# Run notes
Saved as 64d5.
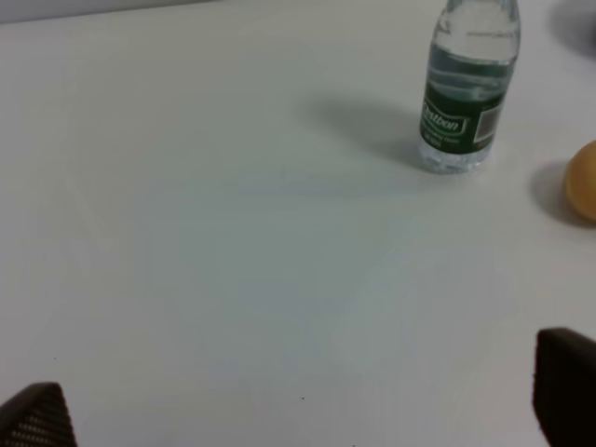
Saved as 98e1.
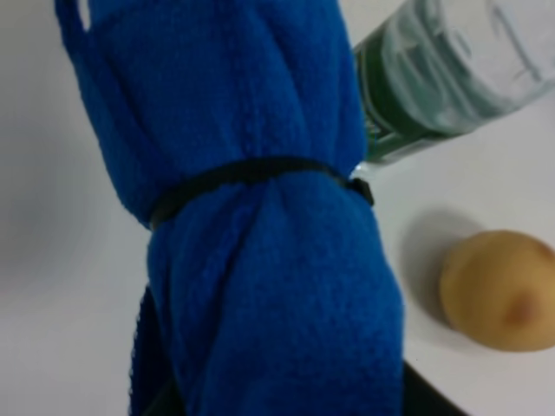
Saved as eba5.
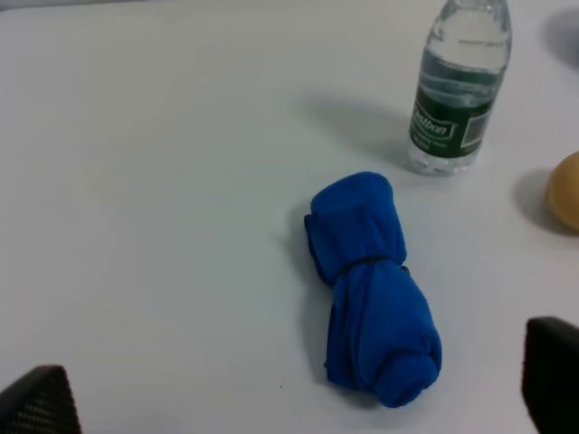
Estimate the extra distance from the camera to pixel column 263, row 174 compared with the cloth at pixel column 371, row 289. 13.6 centimeters
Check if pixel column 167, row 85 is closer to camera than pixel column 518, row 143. no
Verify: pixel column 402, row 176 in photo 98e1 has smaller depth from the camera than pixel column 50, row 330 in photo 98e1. no
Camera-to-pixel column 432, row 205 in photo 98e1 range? 30.4 centimeters
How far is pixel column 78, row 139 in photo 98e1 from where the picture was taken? 22.9 centimeters
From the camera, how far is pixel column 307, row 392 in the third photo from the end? 35.9 centimeters
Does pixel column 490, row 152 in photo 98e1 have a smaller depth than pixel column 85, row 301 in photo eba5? yes
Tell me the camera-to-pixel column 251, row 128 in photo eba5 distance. 52.5 centimeters
